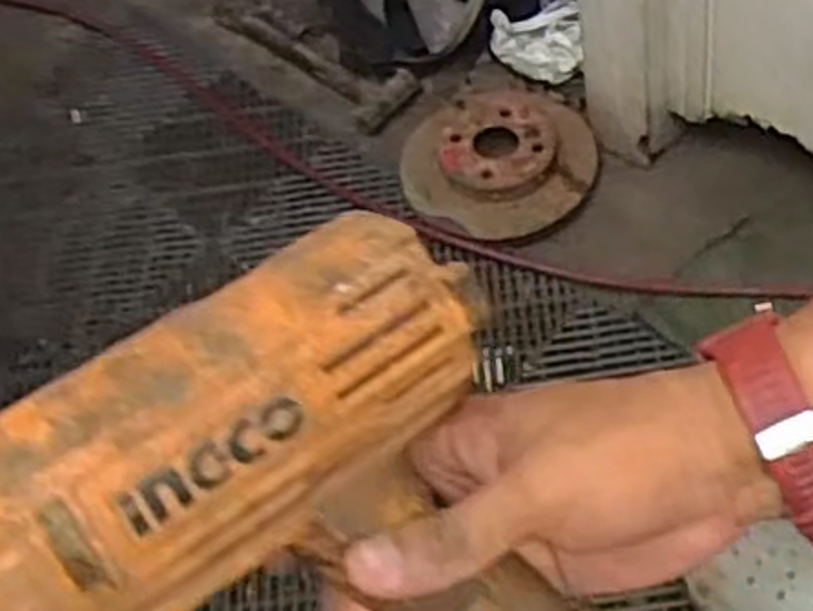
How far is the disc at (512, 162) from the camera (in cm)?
140.1
